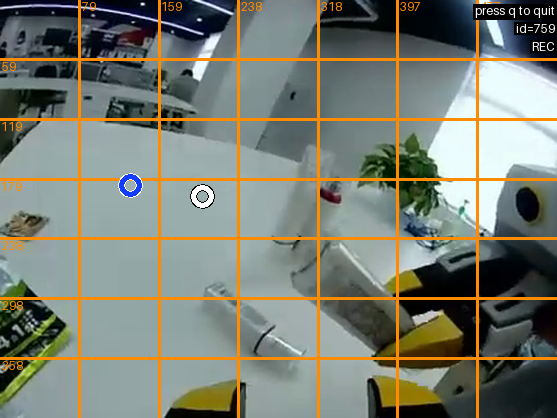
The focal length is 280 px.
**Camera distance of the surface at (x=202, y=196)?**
The surface at (x=202, y=196) lies at roughly 56.8 centimetres from the camera.

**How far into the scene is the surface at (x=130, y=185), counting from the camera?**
The surface at (x=130, y=185) lies at roughly 48.7 centimetres from the camera.

